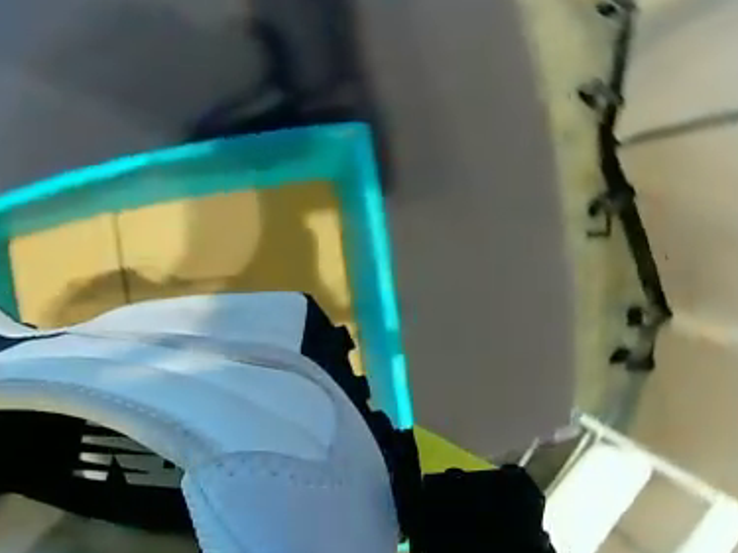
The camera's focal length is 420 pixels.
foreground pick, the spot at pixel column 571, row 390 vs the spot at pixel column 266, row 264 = the spot at pixel column 266, row 264
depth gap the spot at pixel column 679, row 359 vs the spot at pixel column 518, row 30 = 30 inches
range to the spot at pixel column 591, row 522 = 38 inches
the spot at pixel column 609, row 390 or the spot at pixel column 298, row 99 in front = the spot at pixel column 298, row 99
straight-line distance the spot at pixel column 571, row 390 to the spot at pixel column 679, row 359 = 44 inches
